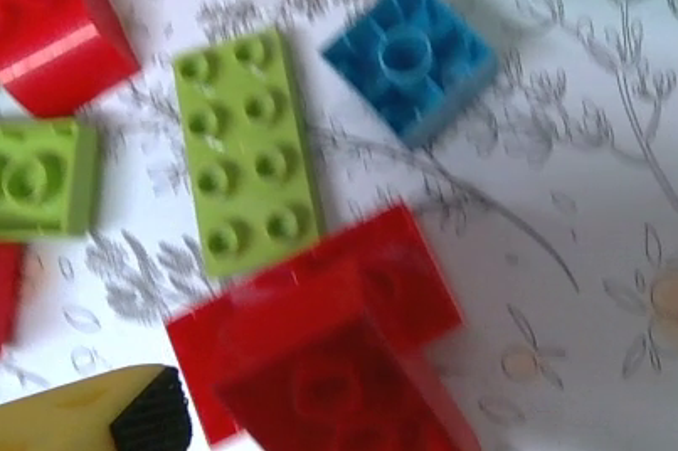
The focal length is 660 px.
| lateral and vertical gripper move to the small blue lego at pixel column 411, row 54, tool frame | 0.7 centimetres to the left and 2.1 centimetres up |
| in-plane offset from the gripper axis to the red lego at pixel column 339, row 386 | 1.9 centimetres to the left and 2.0 centimetres down |
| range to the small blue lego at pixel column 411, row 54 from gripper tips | 9.4 centimetres |
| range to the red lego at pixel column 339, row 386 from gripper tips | 3.4 centimetres |
